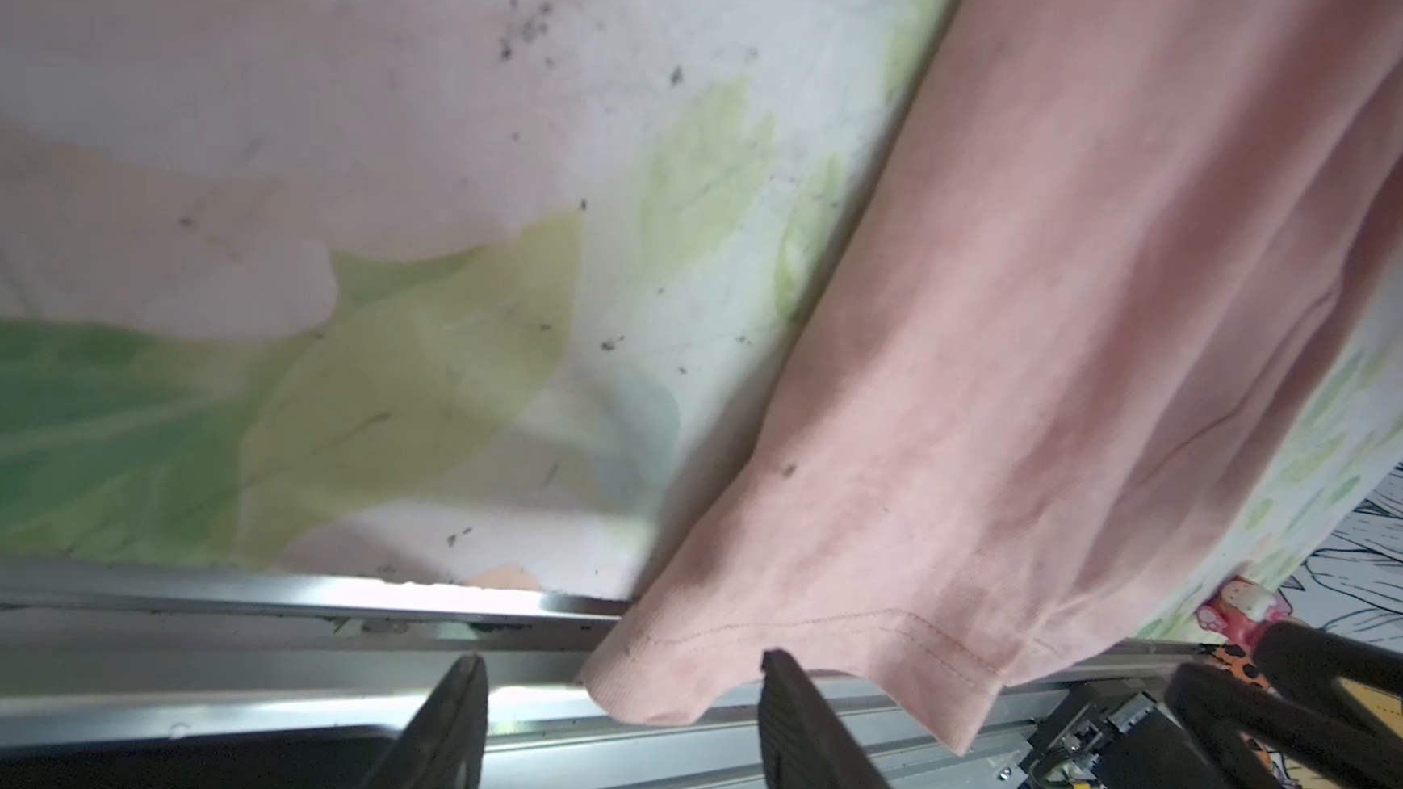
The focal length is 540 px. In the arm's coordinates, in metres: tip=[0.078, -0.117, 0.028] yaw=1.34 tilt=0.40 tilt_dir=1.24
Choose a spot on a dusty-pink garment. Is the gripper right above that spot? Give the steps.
Dusty-pink garment: pixel (1143, 206)
Going straight down, the gripper lands at: (578, 589)
Error right in the image ≈ 0.122 m
Error up in the image ≈ 0.066 m
Image right, in the arm's axes = (cos(yaw), sin(yaw)) = (cos(1.34), sin(1.34)) = (0.229, 0.973)
Image up, in the arm's axes = (-sin(yaw), cos(yaw)) = (-0.973, 0.229)
Move = error right × image right + error up × image up = 0.122 × (0.229, 0.973) + 0.066 × (-0.973, 0.229) = (-0.036, 0.134) m
New position = tip + move = (0.078, -0.117) + (-0.036, 0.134) = (0.042, 0.017) m
Distance to move = √((-0.036)² + 0.134²) = 0.139 m
Lined up (within 0.02 m)? 0.139 ≥ 0.02, so no
